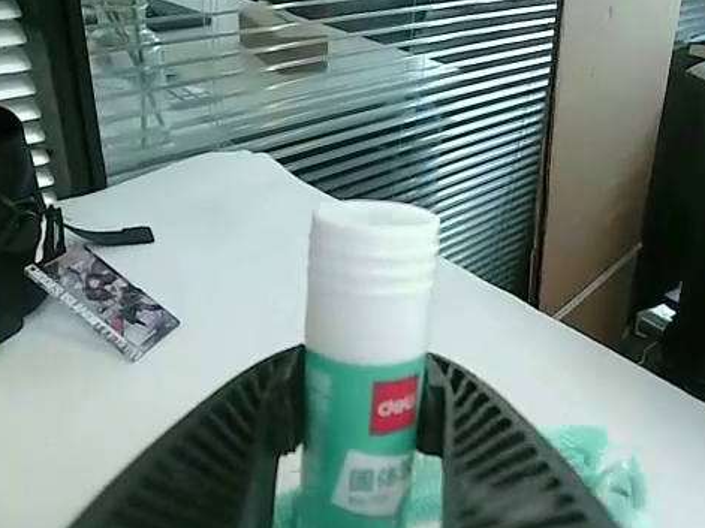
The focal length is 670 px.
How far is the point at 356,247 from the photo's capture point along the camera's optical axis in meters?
0.108

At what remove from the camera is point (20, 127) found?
473 millimetres

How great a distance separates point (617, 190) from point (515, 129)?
0.280 m

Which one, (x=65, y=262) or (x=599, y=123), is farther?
(x=599, y=123)

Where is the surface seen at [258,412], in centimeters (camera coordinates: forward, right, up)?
(10.9, -1.5, -2.4)

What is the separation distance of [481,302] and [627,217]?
3.113 ft

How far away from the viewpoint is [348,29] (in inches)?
33.91

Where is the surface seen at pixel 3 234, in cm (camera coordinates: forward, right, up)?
(45.4, -22.8, 2.0)

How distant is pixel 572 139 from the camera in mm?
1128

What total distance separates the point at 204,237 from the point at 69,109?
174 mm

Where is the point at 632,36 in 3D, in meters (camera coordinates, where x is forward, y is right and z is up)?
(1.159, 0.489, 0.397)

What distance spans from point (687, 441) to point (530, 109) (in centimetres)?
84.8

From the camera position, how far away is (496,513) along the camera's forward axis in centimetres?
8.7

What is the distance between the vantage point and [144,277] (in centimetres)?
56.6

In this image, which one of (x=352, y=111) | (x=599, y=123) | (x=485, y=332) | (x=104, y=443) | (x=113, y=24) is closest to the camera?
(x=104, y=443)

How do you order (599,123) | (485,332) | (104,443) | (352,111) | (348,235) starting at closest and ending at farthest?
(348,235) < (104,443) < (485,332) < (352,111) < (599,123)

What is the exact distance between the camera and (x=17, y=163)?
1.538ft

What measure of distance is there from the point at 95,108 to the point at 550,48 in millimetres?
796

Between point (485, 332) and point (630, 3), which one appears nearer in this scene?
point (485, 332)

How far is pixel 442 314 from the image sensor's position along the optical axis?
54.0 cm

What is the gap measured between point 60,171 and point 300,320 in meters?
0.309

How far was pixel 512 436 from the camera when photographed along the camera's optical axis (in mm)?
104
